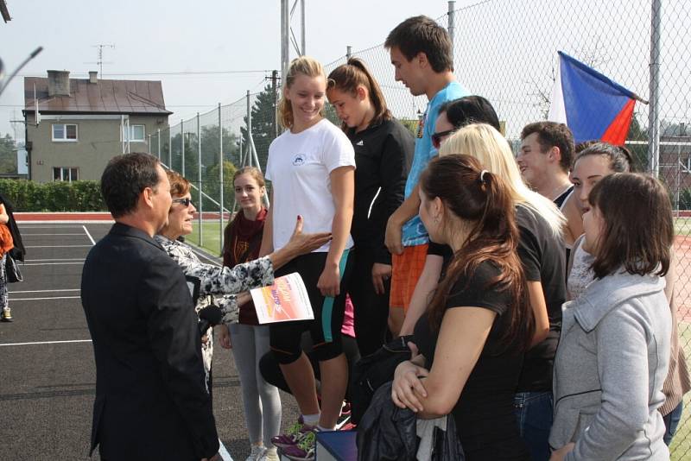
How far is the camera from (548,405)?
262 centimetres

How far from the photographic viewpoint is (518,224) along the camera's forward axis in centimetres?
245

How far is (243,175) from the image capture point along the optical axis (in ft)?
15.4

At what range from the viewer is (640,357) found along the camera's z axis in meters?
2.12

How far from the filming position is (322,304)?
3818 millimetres

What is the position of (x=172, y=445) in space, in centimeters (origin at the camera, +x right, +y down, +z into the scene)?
(-62, 78, 266)

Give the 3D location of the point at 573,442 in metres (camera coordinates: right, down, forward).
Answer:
(0.73, 0.67, 2.35)

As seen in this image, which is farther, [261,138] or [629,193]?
[261,138]

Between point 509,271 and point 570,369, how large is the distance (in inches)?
17.0

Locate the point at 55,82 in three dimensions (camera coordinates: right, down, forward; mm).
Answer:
(-23134, -11826, 58844)

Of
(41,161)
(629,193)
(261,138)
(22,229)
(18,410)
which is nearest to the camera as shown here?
(629,193)

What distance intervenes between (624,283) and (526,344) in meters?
0.35

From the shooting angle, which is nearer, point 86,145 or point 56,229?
point 56,229

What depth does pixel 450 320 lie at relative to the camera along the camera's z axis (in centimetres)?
215

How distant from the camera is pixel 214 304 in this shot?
3.65 metres

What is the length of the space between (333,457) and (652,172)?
7.49 feet

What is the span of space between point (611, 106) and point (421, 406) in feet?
9.48

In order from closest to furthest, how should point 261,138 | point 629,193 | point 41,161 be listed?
1. point 629,193
2. point 261,138
3. point 41,161

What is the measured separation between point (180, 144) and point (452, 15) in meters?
14.0

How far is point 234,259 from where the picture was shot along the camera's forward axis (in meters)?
4.60

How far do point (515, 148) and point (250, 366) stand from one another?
2.26 metres

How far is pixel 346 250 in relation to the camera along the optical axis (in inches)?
153

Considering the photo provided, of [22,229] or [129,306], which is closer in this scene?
[129,306]
